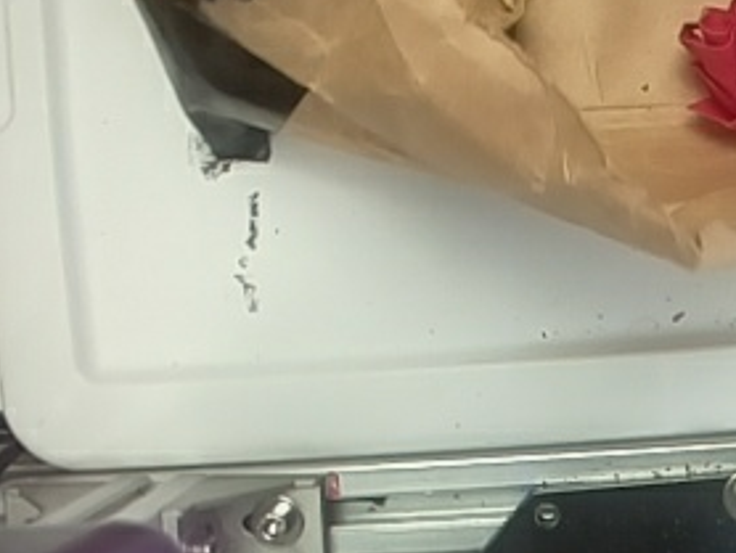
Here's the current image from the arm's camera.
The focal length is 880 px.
please estimate depth for the point at <6, 43>
[inches] Reply in plain English.

Seen from the camera, the point at <6, 43> lies at a depth of 11 in.

Which is farther from the spot the photo was taken from, the point at <17, 173> or the point at <718, 504>? Reply in plain English.

Out of the point at <17, 173> and the point at <718, 504>, the one further from the camera is the point at <17, 173>.

closer to camera: the point at <96, 75> or the point at <334, 1>? Reply in plain English.

Comparing the point at <96, 75> and the point at <334, 1>, the smaller distance from the camera belongs to the point at <334, 1>.

